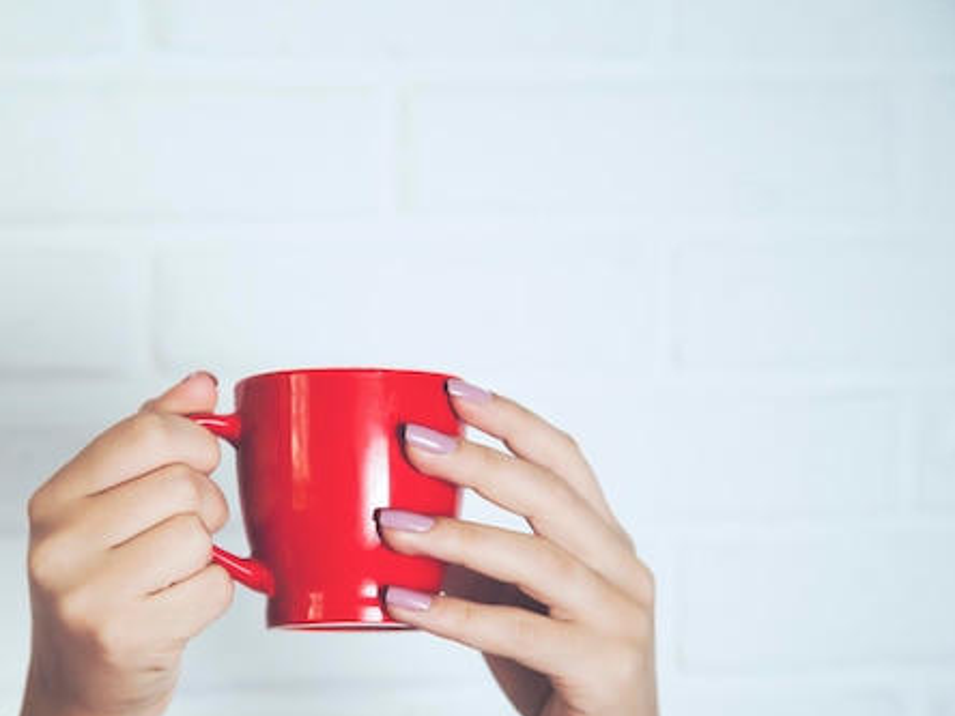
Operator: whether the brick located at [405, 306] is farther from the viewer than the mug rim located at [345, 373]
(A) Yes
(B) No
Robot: (A) Yes
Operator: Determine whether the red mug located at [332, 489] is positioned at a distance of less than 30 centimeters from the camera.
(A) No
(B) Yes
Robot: (A) No
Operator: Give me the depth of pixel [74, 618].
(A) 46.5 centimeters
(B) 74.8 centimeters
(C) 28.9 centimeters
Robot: (B) 74.8 centimeters
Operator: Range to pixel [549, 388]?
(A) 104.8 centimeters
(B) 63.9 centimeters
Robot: (A) 104.8 centimeters
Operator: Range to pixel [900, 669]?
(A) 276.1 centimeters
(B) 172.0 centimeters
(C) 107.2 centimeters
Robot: (C) 107.2 centimeters
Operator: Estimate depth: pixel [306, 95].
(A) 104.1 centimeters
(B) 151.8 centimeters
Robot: (A) 104.1 centimeters
